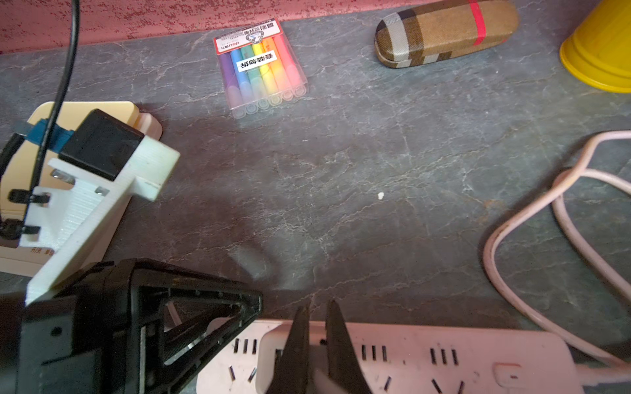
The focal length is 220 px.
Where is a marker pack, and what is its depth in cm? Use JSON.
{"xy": [261, 65], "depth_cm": 27.6}
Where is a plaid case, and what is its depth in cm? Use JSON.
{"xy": [443, 31], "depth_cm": 24.7}
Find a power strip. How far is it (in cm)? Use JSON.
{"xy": [461, 354], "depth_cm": 13.5}
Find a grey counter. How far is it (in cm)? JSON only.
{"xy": [341, 171], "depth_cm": 22.6}
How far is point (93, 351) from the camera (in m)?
0.085
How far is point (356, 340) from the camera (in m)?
0.142
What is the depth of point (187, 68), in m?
0.313
